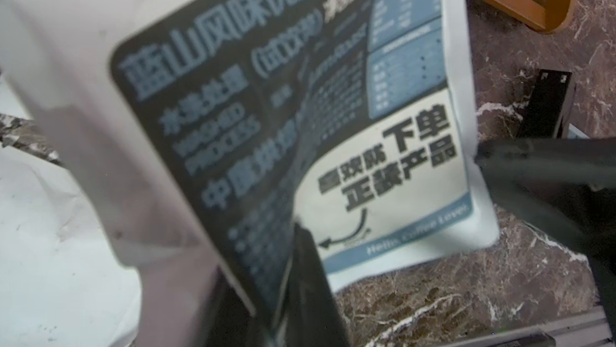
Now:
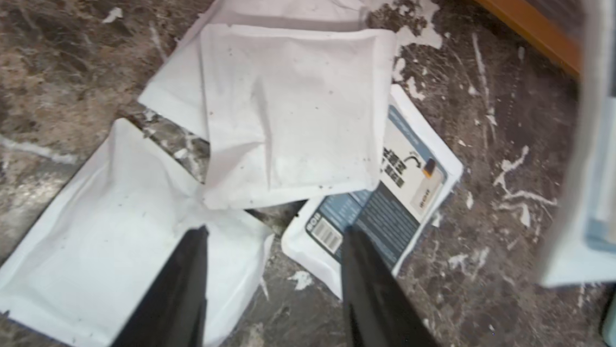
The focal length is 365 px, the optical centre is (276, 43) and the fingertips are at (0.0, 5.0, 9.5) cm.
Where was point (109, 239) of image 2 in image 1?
out of view
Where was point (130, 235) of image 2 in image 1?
[6, 253]
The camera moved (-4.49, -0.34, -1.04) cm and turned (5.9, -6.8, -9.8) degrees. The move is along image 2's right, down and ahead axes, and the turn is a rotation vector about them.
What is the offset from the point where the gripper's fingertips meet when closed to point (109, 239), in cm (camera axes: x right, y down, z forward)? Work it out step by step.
Match in image 1: out of view, so can't triangulate
Estimated depth ≈ 18.0 cm
Right of the camera ≈ -8.2 cm
Down from the camera ≈ 9.0 cm
Offset = (right, down, depth) − fingertips = (-8.2, 9.0, 18.0) − (0.0, 5.0, 9.5) = (-8.2, 4.0, 8.5) cm
Is that point where the fingertips would close? no
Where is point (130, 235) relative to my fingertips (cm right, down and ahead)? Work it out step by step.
Match in image 1: (6, 253)
Lens distortion: small
Without the rotation = (6, 253) rotated by (-5.9, 6.8, 9.8) degrees = (22, 240)
Shift in x = 22 − 130 = -108 px
Pixels from centre = 22 − 276 = -254 px
Depth = (focal length × move right − pixels from centre × move ahead) / shift = (365 × (-4.49) − (-254) × (-1.04)) / (-108) = (-1638.85 − 264.16) / (-108) = -1903.01 / (-108) = 17.6 cm
Right of the camera ≈ -7.0 cm
Down from the camera ≈ 8.7 cm
Offset = (right, down, depth) − fingertips = (-7.0, 8.7, 17.6) − (0.0, 5.0, 9.5) = (-7.0, 3.7, 8.1) cm
Is that point where the fingertips would close? no
